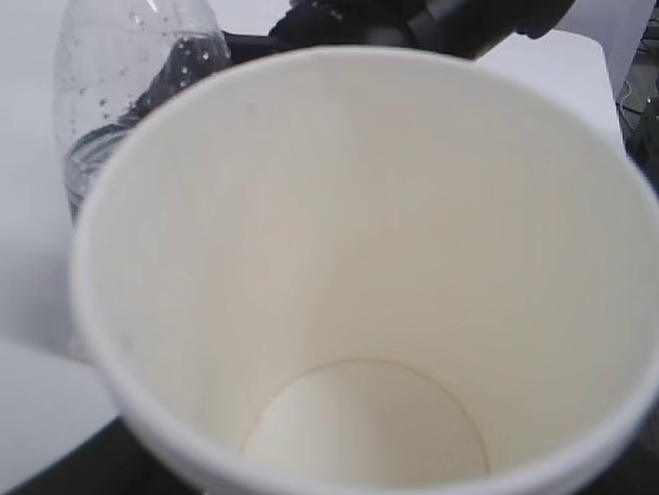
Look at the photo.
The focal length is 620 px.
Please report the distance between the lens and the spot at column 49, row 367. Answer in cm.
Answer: 24.6 centimeters
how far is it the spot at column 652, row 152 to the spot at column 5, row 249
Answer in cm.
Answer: 178.6 centimeters
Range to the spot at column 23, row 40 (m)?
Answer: 0.481 meters
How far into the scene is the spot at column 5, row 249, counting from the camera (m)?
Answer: 0.295 meters
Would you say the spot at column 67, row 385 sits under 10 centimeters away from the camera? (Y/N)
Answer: N
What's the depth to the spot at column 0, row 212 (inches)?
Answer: 12.4 inches
